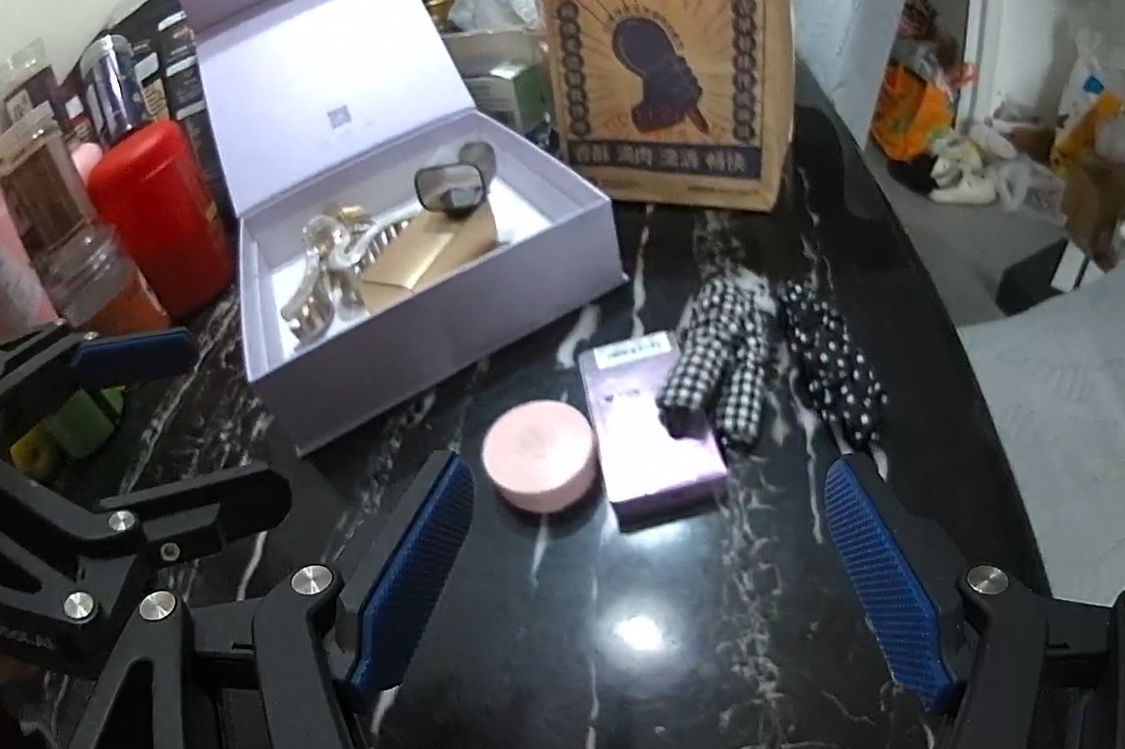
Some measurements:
Question: With a gradient filter shading the lower part of the frame, which of the pink round compact or the red canister receives heavier shading?
Answer: the pink round compact

Question: When the red canister is pulled away from the pink round compact, which side of the red canister goes first, right or left?
Answer: left

Question: After rotating the image 180 degrees, would the red canister be shown lower than the pink round compact?
Answer: yes

Question: A speaker who always confuses left and right asks for 'the right one' of the red canister and the pink round compact in this picture. Which do they actually want, the red canister or the pink round compact?
Answer: the red canister

